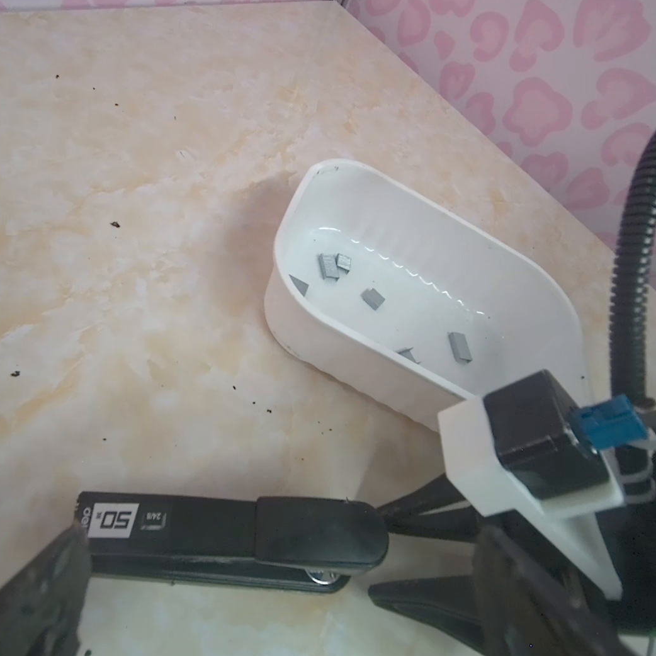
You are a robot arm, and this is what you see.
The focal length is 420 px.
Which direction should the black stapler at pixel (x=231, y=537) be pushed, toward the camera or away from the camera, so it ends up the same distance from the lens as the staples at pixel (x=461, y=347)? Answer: Away from the camera
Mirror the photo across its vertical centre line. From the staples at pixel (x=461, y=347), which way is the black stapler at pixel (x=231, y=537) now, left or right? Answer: Right
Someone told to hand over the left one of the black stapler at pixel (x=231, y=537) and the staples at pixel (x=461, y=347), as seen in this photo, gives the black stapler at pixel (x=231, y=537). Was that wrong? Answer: No
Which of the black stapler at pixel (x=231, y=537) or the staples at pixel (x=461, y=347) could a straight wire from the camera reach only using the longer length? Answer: The staples
